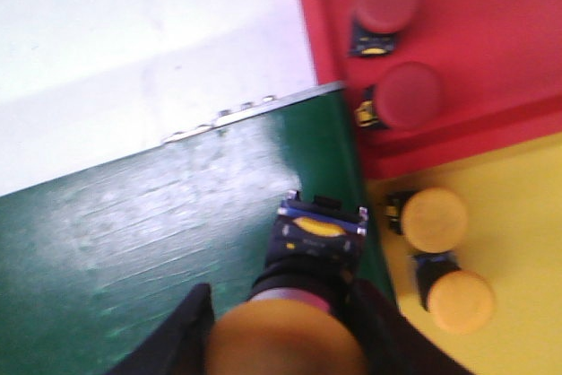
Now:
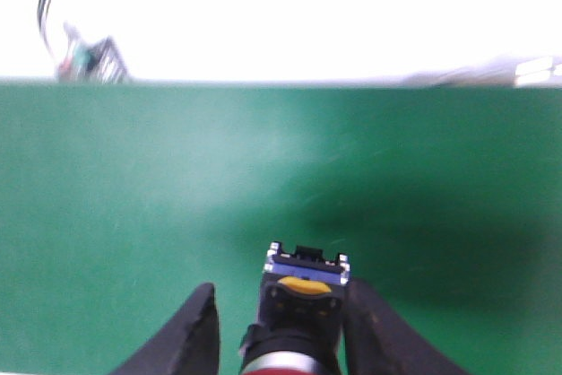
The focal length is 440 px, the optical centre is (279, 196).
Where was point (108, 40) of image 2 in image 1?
out of view
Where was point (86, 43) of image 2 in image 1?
out of view
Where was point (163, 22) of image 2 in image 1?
[11, 157]
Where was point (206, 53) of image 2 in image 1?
[47, 168]
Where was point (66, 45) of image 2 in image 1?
out of view
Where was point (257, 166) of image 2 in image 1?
[67, 231]
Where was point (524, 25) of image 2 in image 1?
[253, 84]
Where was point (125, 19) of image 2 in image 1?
out of view
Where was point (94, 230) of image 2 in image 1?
out of view
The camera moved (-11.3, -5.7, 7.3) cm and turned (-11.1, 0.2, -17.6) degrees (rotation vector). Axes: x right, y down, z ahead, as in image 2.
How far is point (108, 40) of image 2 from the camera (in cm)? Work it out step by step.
Match in image 1: out of view, so can't triangulate
Depth ≈ 25.4 cm
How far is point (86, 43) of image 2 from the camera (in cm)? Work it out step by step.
Match in image 1: out of view, so can't triangulate
Depth ≈ 25.5 cm
